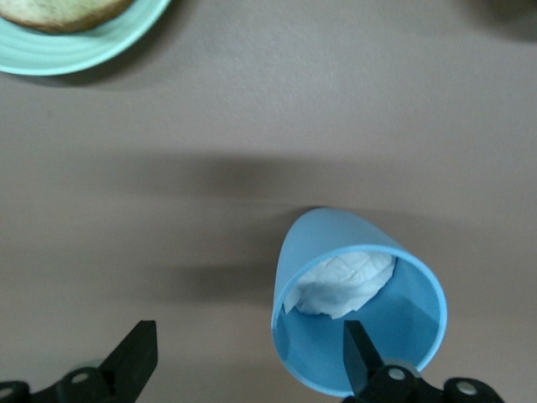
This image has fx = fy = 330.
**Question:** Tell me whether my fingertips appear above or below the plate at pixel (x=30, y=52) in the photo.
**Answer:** below

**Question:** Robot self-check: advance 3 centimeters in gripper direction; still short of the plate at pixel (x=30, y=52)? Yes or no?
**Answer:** yes

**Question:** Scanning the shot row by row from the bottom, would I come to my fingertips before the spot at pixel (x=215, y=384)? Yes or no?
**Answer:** no

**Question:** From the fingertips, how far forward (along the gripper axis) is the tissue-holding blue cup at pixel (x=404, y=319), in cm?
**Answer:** ~1.3 centimeters

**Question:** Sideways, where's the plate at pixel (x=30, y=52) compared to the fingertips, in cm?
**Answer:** left: 13.6 centimeters

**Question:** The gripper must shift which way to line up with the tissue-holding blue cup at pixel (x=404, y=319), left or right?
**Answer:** right

